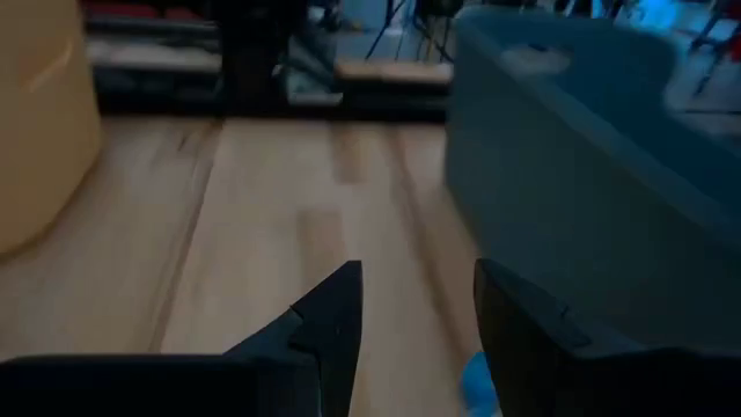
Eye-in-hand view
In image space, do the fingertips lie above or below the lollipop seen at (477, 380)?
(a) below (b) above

(b) above

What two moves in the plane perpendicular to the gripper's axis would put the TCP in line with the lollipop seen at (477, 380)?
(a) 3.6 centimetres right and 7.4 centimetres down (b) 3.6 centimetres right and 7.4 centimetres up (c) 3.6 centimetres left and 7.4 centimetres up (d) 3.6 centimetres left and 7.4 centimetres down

(a) 3.6 centimetres right and 7.4 centimetres down

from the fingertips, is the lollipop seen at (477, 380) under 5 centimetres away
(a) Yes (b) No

(b) No

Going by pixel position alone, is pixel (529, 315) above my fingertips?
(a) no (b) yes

(a) no

